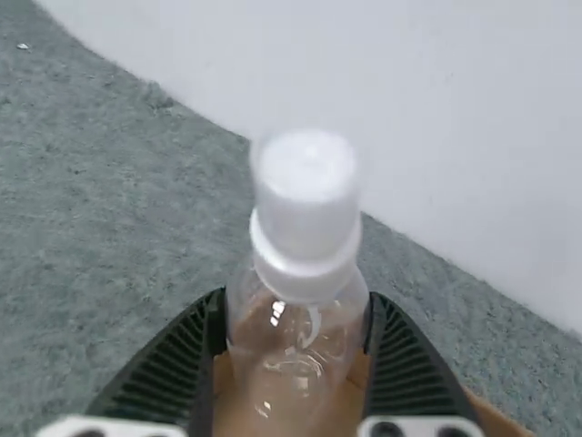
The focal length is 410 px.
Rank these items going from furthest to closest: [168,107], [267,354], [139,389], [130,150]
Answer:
[168,107] → [130,150] → [267,354] → [139,389]

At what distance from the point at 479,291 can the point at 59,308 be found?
29.5 centimetres

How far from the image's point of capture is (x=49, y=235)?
0.904 ft

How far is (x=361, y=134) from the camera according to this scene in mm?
326

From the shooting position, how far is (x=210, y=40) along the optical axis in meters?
0.36

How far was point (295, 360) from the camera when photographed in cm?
12.1

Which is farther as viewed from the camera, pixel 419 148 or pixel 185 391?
pixel 419 148

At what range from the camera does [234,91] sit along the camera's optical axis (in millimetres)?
374

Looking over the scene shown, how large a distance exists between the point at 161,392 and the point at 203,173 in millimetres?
281

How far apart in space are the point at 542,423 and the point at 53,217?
350 mm

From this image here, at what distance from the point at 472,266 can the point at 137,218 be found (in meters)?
0.26

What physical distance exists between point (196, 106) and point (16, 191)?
0.578ft

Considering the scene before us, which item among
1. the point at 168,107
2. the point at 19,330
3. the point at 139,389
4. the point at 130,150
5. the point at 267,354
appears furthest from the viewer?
the point at 168,107

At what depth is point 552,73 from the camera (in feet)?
0.78

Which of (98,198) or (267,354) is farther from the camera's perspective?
(98,198)

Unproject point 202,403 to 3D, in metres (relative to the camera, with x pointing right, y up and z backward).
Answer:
(-0.020, -0.038, -0.084)

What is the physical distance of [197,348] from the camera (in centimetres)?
9.7

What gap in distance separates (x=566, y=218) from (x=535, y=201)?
2.2 cm

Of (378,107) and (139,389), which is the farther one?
(378,107)

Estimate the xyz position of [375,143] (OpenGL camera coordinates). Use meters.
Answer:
(0.059, 0.060, -0.324)

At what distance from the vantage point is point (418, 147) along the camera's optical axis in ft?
1.00

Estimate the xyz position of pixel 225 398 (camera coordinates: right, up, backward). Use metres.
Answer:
(-0.040, -0.097, -0.223)

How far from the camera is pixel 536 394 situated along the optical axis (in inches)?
10.65
